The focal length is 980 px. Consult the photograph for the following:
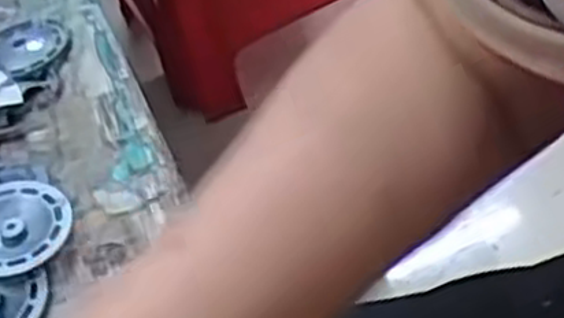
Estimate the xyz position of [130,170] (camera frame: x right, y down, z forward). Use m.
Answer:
(-0.078, 0.006, 0.508)

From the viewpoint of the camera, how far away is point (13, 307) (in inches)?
18.08

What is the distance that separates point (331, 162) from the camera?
32.8cm

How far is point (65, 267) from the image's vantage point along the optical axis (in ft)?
1.558

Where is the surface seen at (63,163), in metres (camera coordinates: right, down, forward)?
(-0.116, 0.003, 0.522)

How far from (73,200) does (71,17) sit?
147 millimetres

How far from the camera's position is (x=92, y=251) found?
1.576ft

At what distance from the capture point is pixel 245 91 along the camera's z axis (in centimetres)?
141.0

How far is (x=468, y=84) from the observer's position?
13.34 inches

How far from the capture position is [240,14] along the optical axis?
128.9cm

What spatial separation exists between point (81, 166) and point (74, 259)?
0.059 m

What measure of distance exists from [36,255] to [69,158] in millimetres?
72

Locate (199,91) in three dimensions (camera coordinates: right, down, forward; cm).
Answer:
(-11.7, -9.5, 138.5)

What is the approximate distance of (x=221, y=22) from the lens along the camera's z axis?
4.192 feet

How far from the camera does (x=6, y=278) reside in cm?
46.5
